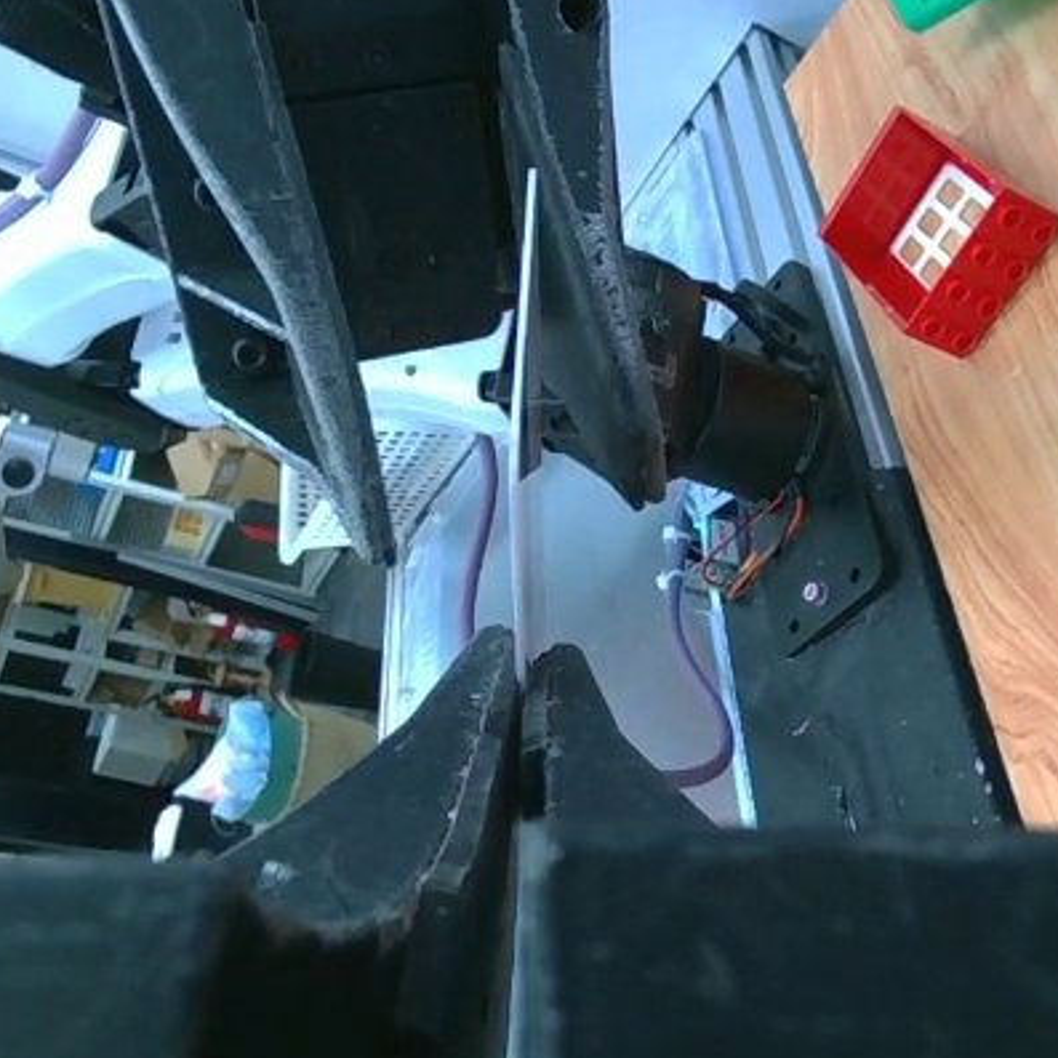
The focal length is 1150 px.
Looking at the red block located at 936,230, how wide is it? 6.1 centimetres
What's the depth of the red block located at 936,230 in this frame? 43.8 centimetres
